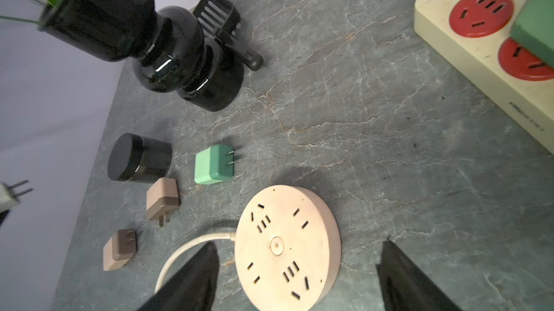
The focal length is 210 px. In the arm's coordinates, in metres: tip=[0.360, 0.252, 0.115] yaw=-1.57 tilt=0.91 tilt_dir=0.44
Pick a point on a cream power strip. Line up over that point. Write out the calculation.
Cream power strip: pixel (480, 64)
Where the gripper would land: (356, 236)
Offset right in the picture ≈ 0.105 m
Offset up in the picture ≈ 0.115 m
Picture right, in the arm's axes = (cos(yaw), sin(yaw)) = (cos(-1.57), sin(-1.57)) = (0.001, -1.000)
Picture up, in the arm's axes = (-sin(yaw), cos(yaw)) = (1.000, 0.001)
Move = offset right * picture right + offset up * picture up = 0.105 * (0.001, -1.000) + 0.115 * (1.000, 0.001) = (0.115, -0.105) m
Goal = tip + move = (0.360, 0.252) + (0.115, -0.105) = (0.475, 0.147) m
Distance to move = sqrt(0.115^2 + (-0.105)^2) = 0.156 m
Lined up before the move (within 0.02 m)? 0.156 >= 0.02, so no
